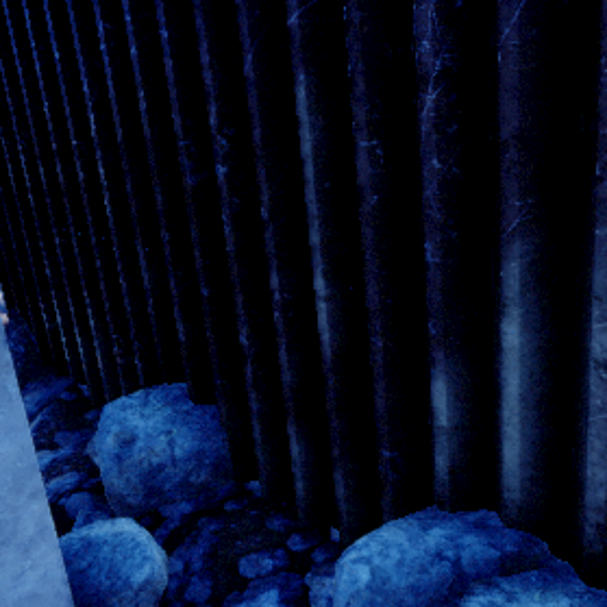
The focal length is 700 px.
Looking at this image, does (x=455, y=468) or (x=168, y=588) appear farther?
(x=168, y=588)

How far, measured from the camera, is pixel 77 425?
8232 millimetres

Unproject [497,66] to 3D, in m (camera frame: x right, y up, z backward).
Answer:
(0.92, 1.10, -3.23)

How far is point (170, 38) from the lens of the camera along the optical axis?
5259mm

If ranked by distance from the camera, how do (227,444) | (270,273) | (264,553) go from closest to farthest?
(270,273), (264,553), (227,444)

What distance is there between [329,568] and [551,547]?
5.99 ft

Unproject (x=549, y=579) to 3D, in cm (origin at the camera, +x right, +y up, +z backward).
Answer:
(134, -150, -361)

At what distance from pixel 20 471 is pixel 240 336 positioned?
79.4 inches

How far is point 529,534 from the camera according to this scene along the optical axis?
12.5 ft

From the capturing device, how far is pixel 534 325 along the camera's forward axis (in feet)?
11.3

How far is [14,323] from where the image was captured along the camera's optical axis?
9.71 meters

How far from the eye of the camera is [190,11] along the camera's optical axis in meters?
5.19

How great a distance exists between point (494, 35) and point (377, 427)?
249 cm

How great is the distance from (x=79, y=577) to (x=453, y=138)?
389 cm

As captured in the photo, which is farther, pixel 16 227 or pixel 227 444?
pixel 16 227

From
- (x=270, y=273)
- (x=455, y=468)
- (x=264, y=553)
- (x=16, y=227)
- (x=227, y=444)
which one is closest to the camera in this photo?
(x=455, y=468)

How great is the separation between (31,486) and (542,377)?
293 cm

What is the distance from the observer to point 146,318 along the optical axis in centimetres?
707

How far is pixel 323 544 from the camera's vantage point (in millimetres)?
5360

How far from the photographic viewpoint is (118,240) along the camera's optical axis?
687cm

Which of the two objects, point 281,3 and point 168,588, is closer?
point 281,3

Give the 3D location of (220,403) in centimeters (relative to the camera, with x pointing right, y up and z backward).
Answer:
(-69, -89, -614)

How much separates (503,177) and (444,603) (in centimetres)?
228
